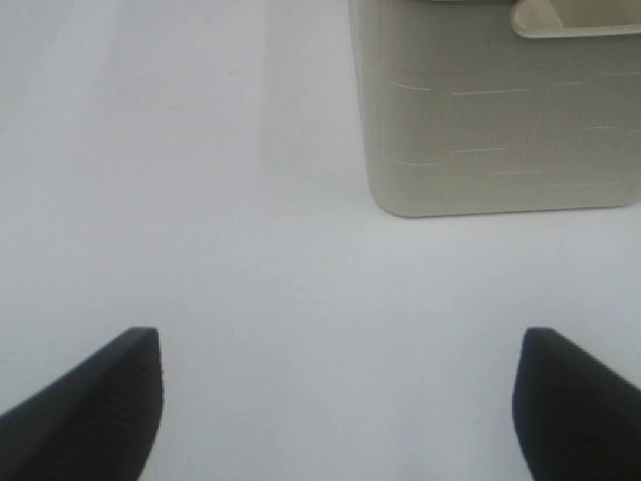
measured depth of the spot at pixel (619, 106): 35.6 centimetres
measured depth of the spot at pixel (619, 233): 44.1 centimetres
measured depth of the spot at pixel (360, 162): 49.0 centimetres
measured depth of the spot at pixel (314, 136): 50.9 centimetres
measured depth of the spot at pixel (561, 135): 37.7 centimetres
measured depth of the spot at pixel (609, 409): 8.7 centimetres
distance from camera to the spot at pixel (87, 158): 49.8 centimetres
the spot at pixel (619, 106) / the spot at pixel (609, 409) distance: 32.1 centimetres
